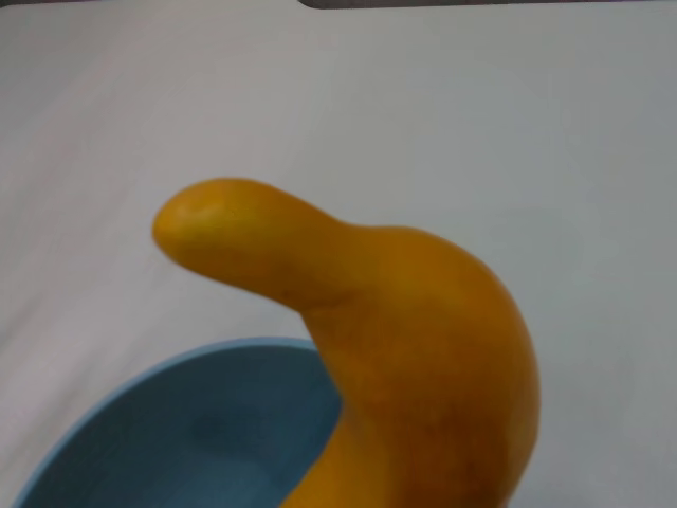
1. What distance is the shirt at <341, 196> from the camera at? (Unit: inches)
Not visible
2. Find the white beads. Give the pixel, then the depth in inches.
Not in this picture
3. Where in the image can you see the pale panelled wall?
Not in view
